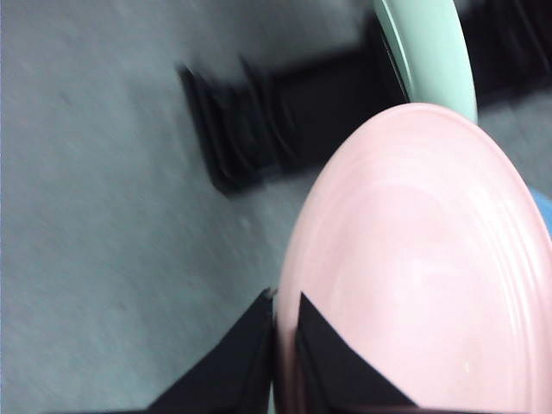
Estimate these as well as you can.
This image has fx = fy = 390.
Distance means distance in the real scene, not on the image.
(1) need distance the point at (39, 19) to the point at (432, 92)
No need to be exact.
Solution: 46 centimeters.
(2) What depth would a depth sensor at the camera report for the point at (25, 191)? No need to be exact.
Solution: 43 centimeters.
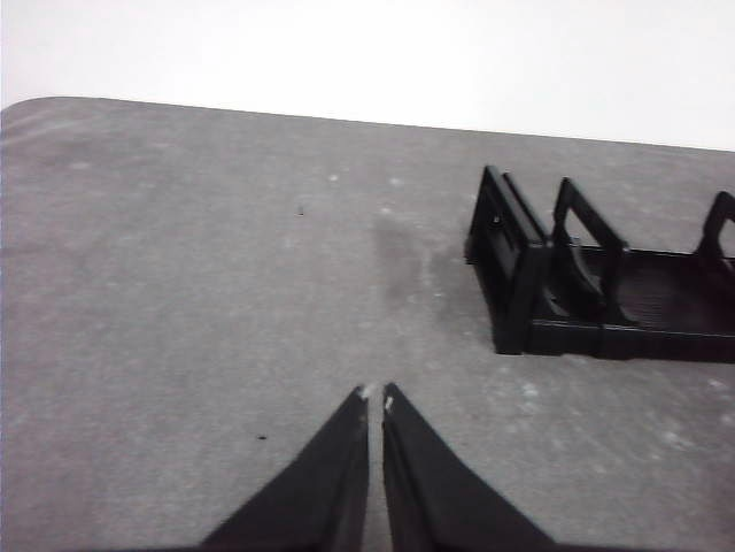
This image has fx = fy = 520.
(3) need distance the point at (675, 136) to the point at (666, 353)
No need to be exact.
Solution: 53 centimeters.
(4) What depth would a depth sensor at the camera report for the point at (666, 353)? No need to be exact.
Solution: 34 centimeters.
